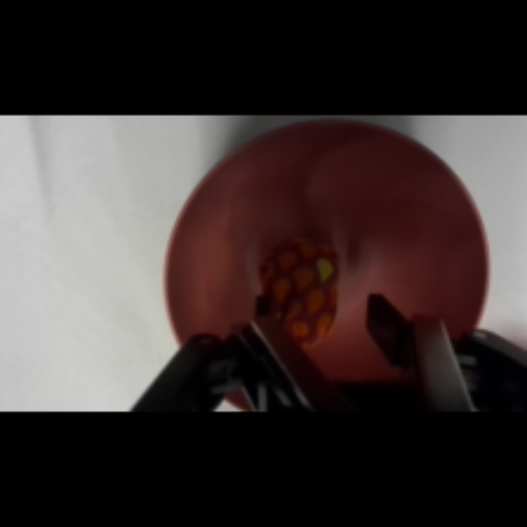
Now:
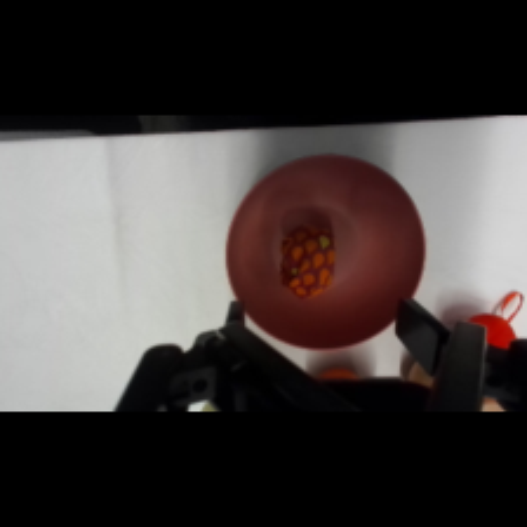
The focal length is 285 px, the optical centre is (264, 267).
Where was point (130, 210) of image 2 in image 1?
[33, 212]
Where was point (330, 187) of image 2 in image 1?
[333, 175]
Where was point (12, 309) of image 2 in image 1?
out of view
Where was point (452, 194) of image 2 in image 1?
[514, 184]
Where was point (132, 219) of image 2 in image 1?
[38, 226]
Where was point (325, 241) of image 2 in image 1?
[327, 268]
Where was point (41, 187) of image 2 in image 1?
out of view
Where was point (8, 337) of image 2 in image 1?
out of view
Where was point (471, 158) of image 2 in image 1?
out of view
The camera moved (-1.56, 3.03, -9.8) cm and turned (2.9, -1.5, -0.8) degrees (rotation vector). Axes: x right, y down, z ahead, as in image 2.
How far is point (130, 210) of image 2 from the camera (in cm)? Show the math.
Same point in image 1: (33, 212)
Lens distortion: small
Corrected for the turn = (33, 212) rotated by (-2.9, 1.5, 0.8) degrees = (48, 225)
Parallax in x = 48 − 130 = -82 px
Pixels from centre = 48 − 264 = -216 px
Depth = (focal length × move right − pixels from centre × move ahead) ÷ parallax = (285 × (-1.56) − (-216) × (-9.8)) ÷ (-82) = (-444.6 − 2116.8) ÷ (-82) = -2561.4 ÷ (-82) = 31.2 cm
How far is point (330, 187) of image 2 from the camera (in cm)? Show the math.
Same point in image 1: (333, 175)
Lens distortion: small
Corrected for the turn = (333, 175) rotated by (-2.9, 1.5, 0.8) degrees = (341, 191)
Parallax in x = 341 − 330 = 11 px
Pixels from centre = 341 − 264 = 77 px
Depth = (focal length × move right − pixels from centre × move ahead) ÷ parallax = (285 × (-1.56) − 77 × (-9.8)) ÷ 11 = (-444.6 − (-754.6)) ÷ 11 = 310 ÷ 11 = 28.2 cm
